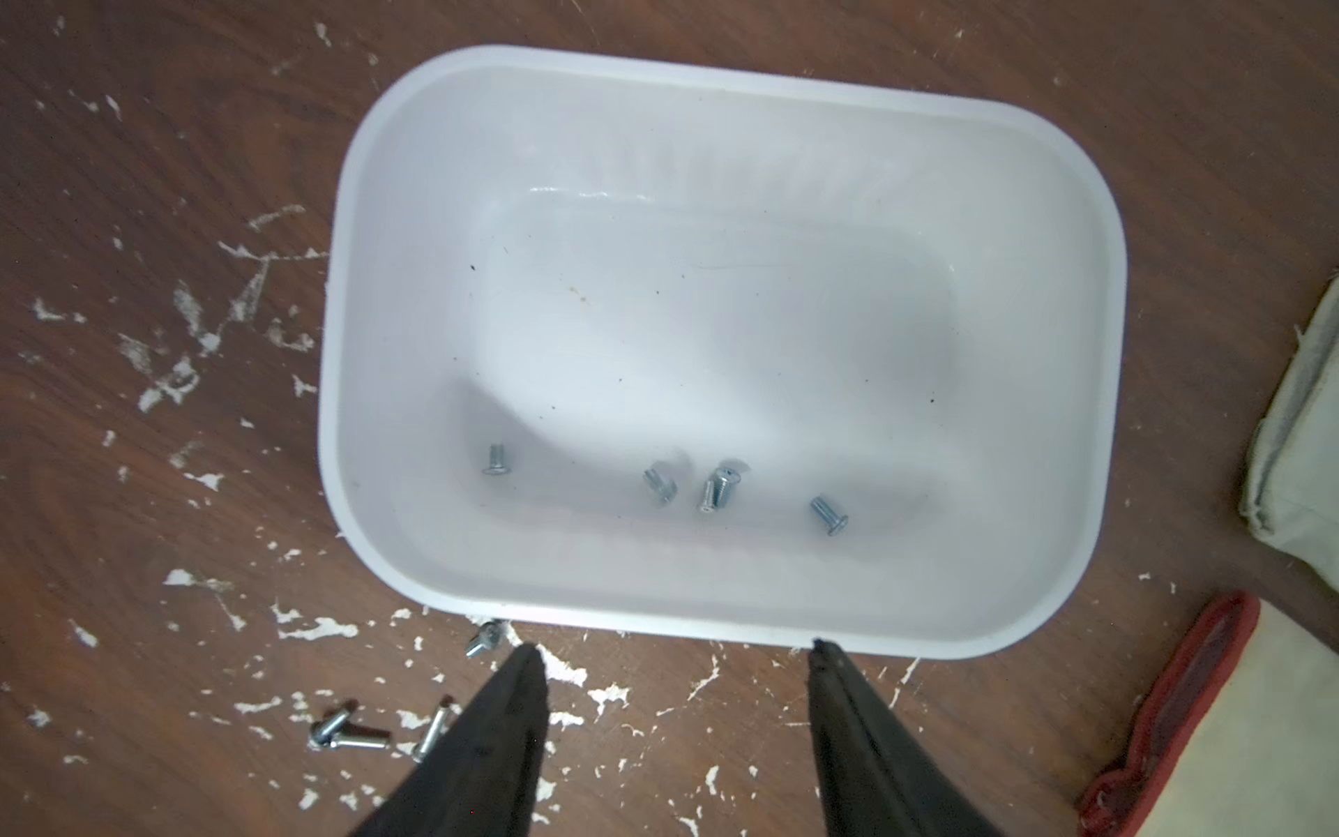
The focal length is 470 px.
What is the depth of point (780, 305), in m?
0.206
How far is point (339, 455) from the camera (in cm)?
14.1
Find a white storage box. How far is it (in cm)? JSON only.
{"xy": [723, 629], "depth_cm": 14.7}
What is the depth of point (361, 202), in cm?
13.7
